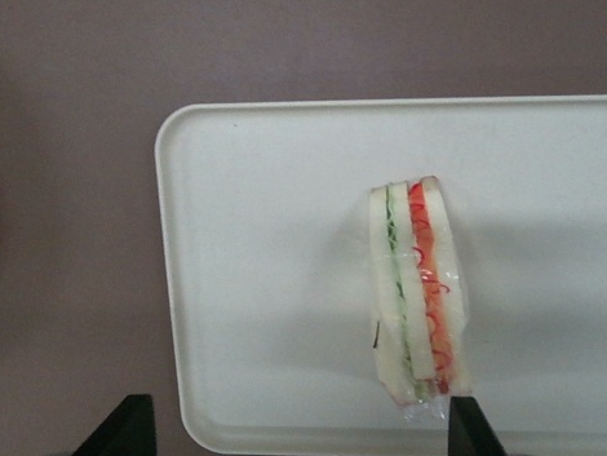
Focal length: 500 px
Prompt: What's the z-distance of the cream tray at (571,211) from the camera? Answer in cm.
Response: ~32.9 centimetres

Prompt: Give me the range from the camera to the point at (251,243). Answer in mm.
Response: ~368 millimetres

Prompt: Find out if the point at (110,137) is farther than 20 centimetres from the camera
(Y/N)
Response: Y

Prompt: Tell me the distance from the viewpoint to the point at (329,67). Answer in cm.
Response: ~33.8 centimetres

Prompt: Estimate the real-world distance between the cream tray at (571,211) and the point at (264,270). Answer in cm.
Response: ~22.0 centimetres

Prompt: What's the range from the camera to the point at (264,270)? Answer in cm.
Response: ~37.0 centimetres

